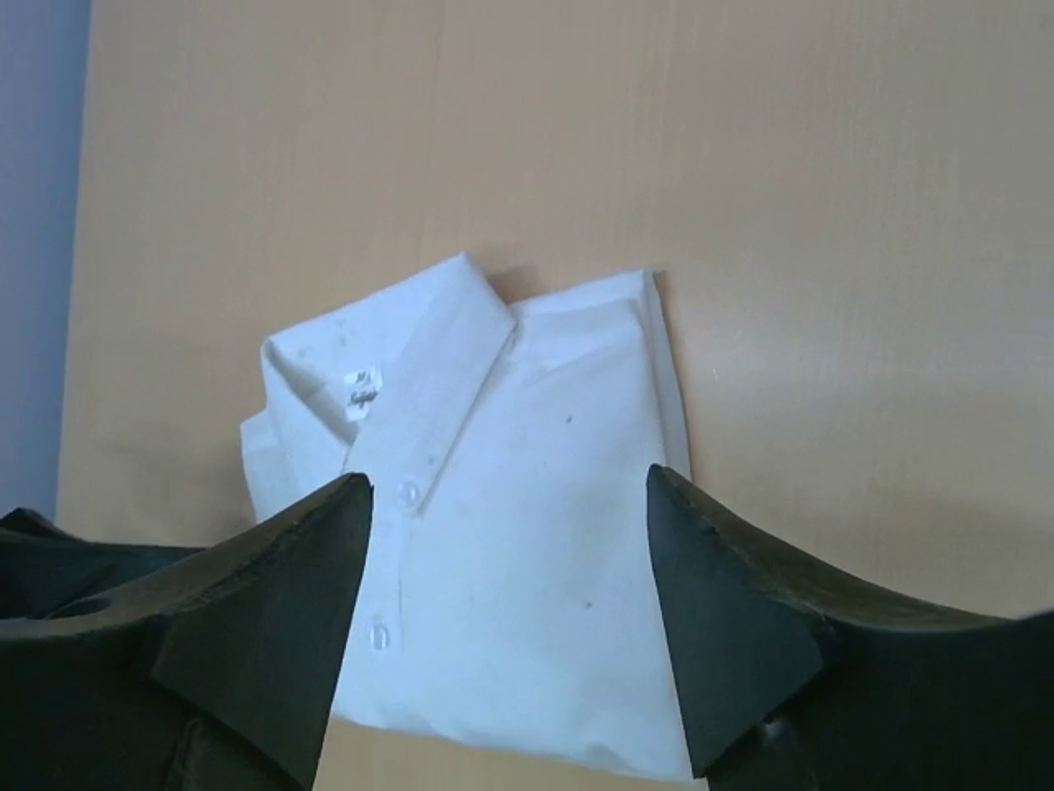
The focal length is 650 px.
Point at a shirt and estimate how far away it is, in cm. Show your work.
Position in the image: (506, 429)
Edges: (463, 254), (468, 744)
Apparent size = sqrt((468 - 463)^2 + (744 - 254)^2) = 490 px
True size ≈ 20.8 cm
Depth = focal length * true size / apparent size = 650 * 20.8 / 490 = 27.6 cm
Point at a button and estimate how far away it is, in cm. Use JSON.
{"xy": [379, 633], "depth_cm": 30.5}
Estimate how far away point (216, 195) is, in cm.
47.9
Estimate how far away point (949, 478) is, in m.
0.200
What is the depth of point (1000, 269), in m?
0.194
